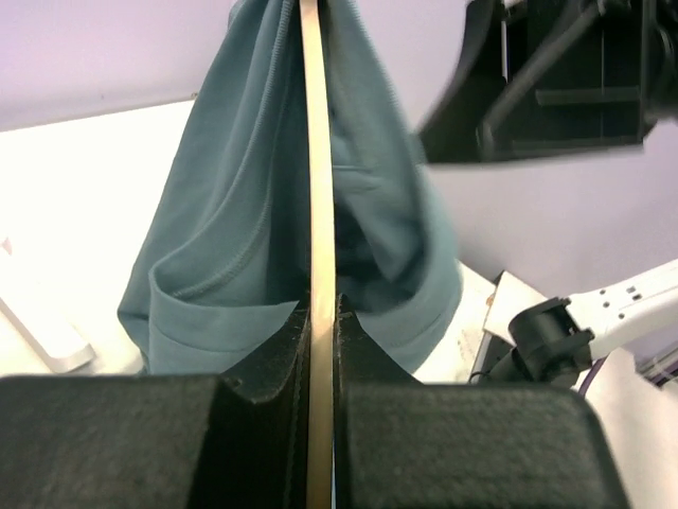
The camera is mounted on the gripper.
How far into the scene is the surface at (x=195, y=75), counting from the camera? Use millimeters. Roughly is fine. Answer in JSON.
Answer:
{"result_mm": 859}
At which pixel can you see the t-shirt, and how far away, in millimeters? Answer in JSON.
Answer:
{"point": [228, 233], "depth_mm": 191}
How far back from the lens is the surface at (x=52, y=50)? Use millimeters. Roughly is fine. Answer in JSON.
Answer:
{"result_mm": 591}
